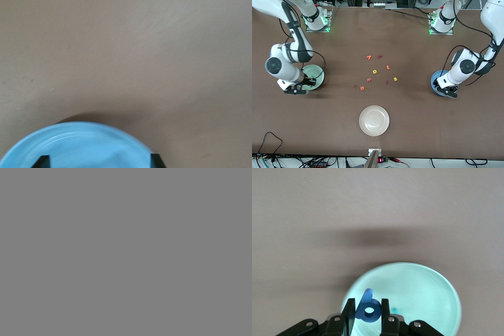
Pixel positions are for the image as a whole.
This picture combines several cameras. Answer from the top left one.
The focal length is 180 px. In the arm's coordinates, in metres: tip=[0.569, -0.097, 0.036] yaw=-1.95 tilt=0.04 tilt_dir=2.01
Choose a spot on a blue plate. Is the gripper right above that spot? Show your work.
Blue plate: pixel (102, 150)
Where the gripper would land: (104, 142)
Gap right in the image ≈ -0.003 m
Gap up in the image ≈ -0.009 m
Image right, in the arm's axes = (cos(yaw), sin(yaw)) = (cos(-1.95), sin(-1.95)) = (-0.370, -0.929)
Image up, in the arm's axes = (-sin(yaw), cos(yaw)) = (0.929, -0.370)
Move = gap right × image right + gap up × image up = -0.003 × (-0.370, -0.929) + (-0.009) × (0.929, -0.370) = (-0.007, 0.006) m
Target = tip + move = (0.569, -0.097) + (-0.007, 0.006) = (0.562, -0.091) m
Length of the move = √((-0.007)² + 0.006²) = 0.009 m
Lined up (within 0.02 m)? 0.009 < 0.02, so yes
